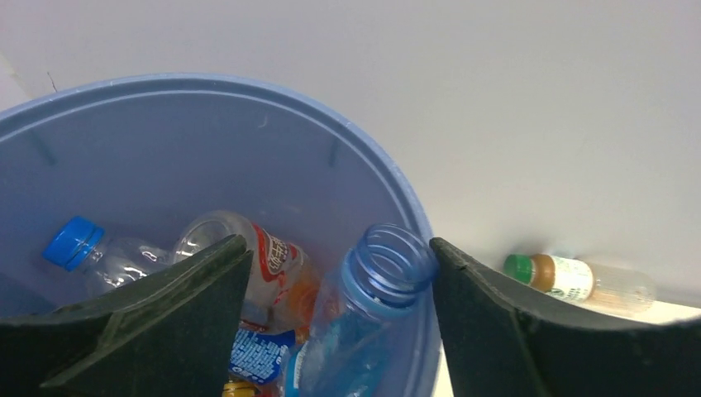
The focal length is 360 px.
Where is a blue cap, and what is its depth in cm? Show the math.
Pixel: (76, 239)
Endpoints: (59, 232), (88, 255)
Span in the image = sqrt((88 - 59)**2 + (255 - 232)**2) = 37 px
Real span ~ 2.1 cm
Depth = focal length * real span / span in the image = 360 * 2.1 / 37 = 20.4 cm
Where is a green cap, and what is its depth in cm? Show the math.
Pixel: (517, 264)
Endpoints: (505, 260), (531, 272)
Span in the image = sqrt((531 - 505)**2 + (272 - 260)**2) = 29 px
Real span ~ 3.4 cm
Depth = focal length * real span / span in the image = 360 * 3.4 / 29 = 42.2 cm
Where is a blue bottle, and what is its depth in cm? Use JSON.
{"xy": [371, 293], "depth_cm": 12.2}
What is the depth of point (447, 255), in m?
0.119
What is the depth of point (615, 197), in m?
0.352
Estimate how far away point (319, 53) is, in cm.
27.1
